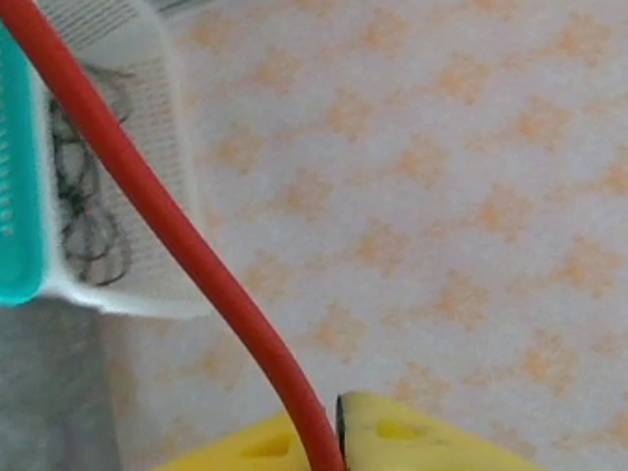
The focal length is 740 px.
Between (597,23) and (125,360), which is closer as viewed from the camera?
(597,23)

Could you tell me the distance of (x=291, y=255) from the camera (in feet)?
2.478

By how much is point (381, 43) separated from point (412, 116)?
87 mm

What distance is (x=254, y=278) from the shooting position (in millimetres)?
765

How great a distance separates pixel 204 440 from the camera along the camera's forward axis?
0.757m

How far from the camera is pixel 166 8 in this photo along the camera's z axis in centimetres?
81.2

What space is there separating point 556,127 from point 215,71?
1.214 feet

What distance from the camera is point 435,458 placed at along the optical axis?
7.5cm

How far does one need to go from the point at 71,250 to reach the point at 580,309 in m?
0.477

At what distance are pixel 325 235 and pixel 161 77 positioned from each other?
25.8cm

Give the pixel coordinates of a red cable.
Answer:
(105, 116)

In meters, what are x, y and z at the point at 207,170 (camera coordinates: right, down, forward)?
(-0.114, -0.071, 0.795)

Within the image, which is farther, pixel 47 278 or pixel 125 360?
pixel 125 360

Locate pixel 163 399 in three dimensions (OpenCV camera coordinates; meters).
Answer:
(-0.154, 0.167, 0.775)

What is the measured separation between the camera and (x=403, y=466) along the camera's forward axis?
0.243ft

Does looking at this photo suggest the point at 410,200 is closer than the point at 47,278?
No

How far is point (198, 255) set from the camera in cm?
7.4

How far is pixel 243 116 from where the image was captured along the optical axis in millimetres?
790
